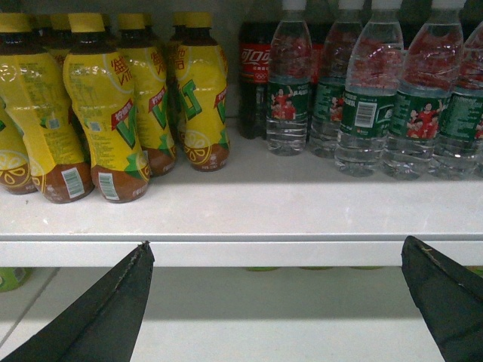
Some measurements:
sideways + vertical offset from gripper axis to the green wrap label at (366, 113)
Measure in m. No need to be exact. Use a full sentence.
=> To line the gripper up with the green wrap label at (366, 113) in its own frame, it should move 0.14 meters right and 0.04 meters down.
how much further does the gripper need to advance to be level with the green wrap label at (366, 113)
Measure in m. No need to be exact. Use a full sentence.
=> The axial distance from the jaws to the green wrap label at (366, 113) is 0.30 meters.
